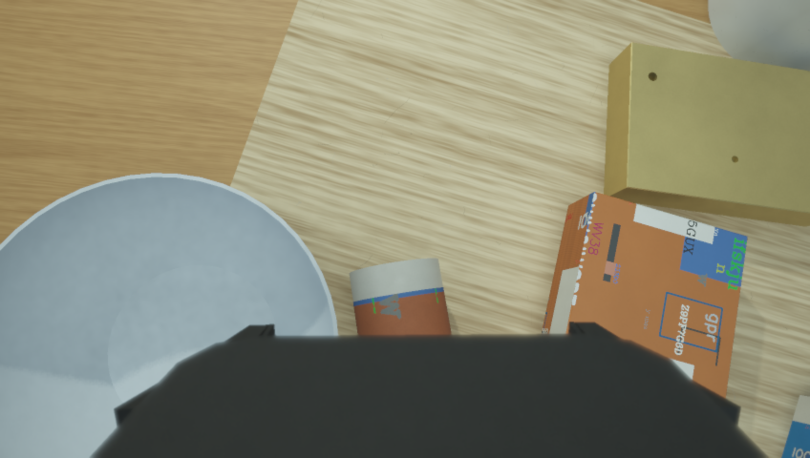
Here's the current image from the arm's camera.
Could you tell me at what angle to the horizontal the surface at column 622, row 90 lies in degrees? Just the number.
90

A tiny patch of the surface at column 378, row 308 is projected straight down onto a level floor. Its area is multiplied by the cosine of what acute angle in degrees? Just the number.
31

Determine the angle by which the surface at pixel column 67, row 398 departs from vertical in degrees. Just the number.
41

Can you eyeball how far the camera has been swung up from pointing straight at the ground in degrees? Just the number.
11

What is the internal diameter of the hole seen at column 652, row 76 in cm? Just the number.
0.6

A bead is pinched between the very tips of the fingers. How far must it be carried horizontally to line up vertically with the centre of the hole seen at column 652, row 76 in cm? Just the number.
20.9

